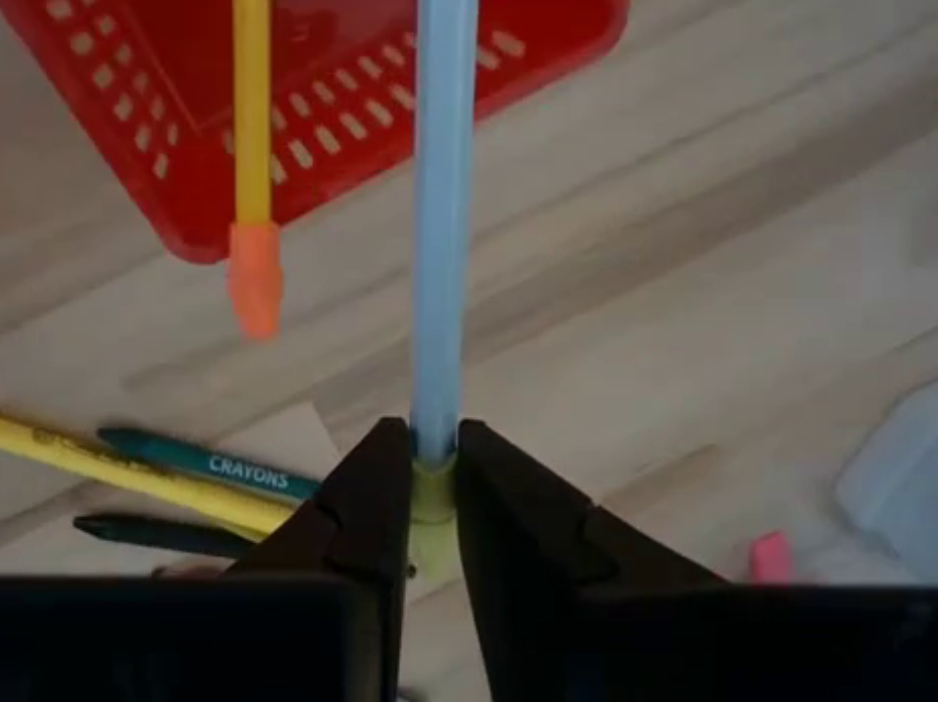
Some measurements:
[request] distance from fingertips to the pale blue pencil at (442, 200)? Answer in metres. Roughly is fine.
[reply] 0.04 metres
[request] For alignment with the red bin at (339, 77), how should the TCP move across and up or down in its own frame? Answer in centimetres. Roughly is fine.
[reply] Left 2 centimetres; up 6 centimetres
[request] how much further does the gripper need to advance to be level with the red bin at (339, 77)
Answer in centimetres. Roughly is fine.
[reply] 9 centimetres
